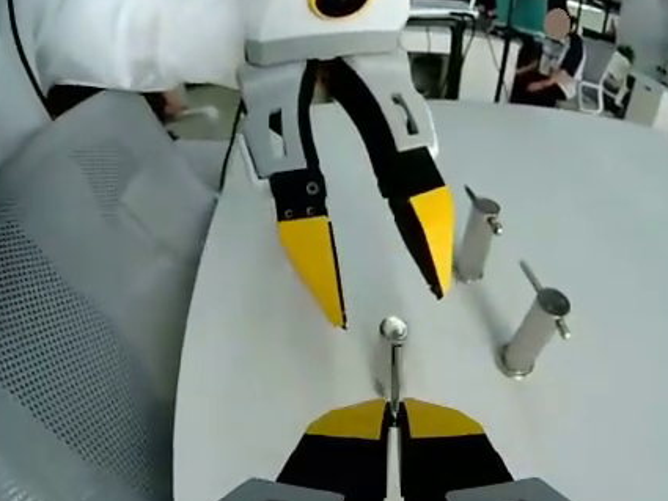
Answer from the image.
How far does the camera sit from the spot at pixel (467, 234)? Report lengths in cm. 21.6cm
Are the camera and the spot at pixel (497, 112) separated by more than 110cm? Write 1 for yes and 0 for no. 0
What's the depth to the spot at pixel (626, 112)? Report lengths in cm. 205.3cm
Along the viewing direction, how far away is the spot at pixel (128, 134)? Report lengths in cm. 25.1cm
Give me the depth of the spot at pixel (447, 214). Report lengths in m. 0.145m
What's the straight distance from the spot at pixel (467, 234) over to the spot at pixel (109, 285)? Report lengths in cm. 26.2cm
